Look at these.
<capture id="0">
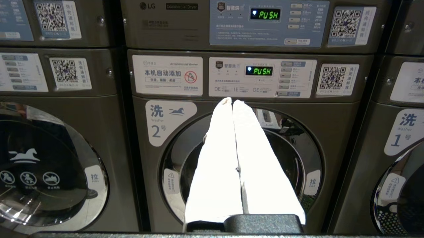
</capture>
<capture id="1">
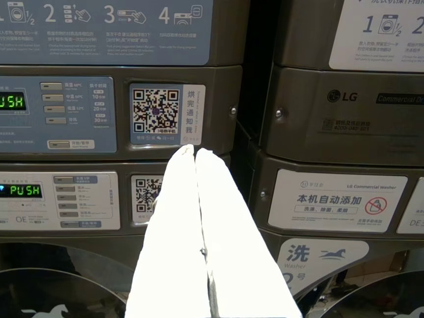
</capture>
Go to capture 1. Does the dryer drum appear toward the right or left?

right

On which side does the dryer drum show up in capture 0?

right

